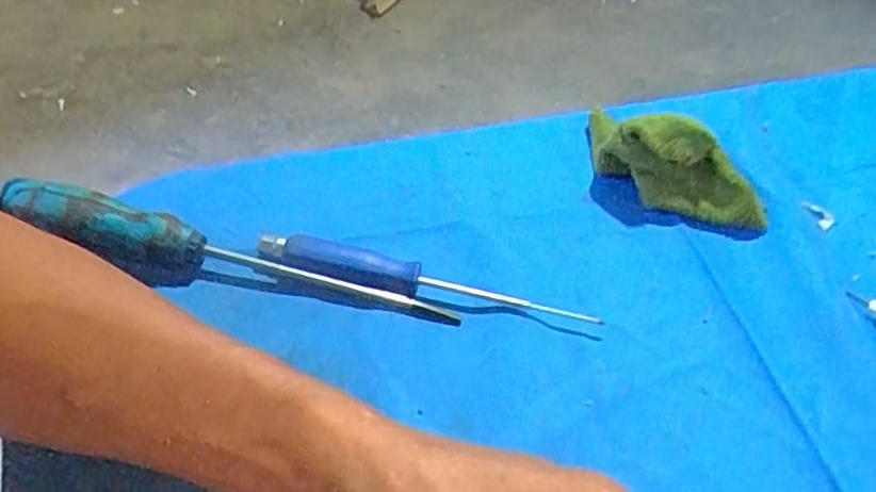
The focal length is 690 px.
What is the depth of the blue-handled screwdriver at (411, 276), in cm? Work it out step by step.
Edge pixels: (261, 235), (601, 324)
Actual size across the view: about 19.6 cm
Size in pixels = sqrt((601 - 261)^2 + (324 - 235)^2) = 351 px
Depth = focal length * actual size / size in pixels = 690 * 19.6 / 351 = 38.5 cm
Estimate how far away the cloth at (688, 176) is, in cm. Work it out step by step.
Edge pixels: (591, 159), (762, 204)
Actual size across the view: about 11.6 cm
Size in pixels = sqrt((762 - 591)^2 + (204 - 159)^2) = 177 px
Depth = focal length * actual size / size in pixels = 690 * 11.6 / 177 = 45.2 cm
